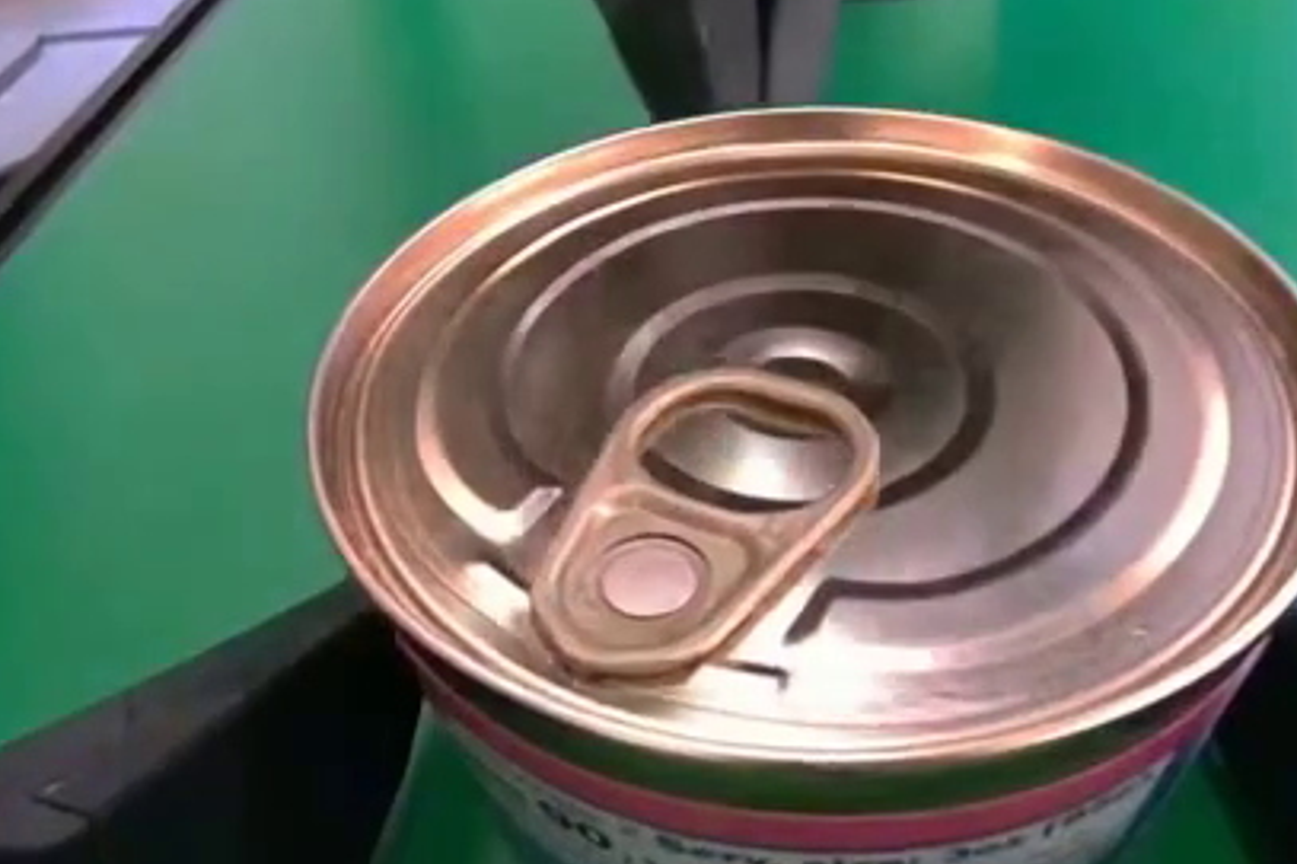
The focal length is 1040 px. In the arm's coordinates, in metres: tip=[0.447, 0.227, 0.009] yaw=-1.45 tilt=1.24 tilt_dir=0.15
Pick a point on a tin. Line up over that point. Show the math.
Tin: at (830, 489)
Spot straight below the gripper: (817, 599)
Gap right in the image ~ 0.001 m
Gap up in the image ~ -0.014 m, after correcting for the viewing angle (in raw pixels, the point is above the landing spot)
Image right, in the arm's axes = (cos(yaw), sin(yaw)) = (cos(-1.45), sin(-1.45)) = (0.121, -0.993)
Image up, in the arm's axes = (-sin(yaw), cos(yaw)) = (0.993, 0.121)
Move = gap right * image right + gap up * image up = 0.001 * (0.121, -0.993) + (-0.014) * (0.993, 0.121) = (-0.014, -0.003) m
New position = tip + move = (0.447, 0.227) + (-0.014, -0.003) = (0.433, 0.224) m
Length of the move = sqrt((-0.014)**2 + (-0.003)**2) = 0.014 m
Lined up already (within 0.02 m)? 0.014 < 0.02, so yes
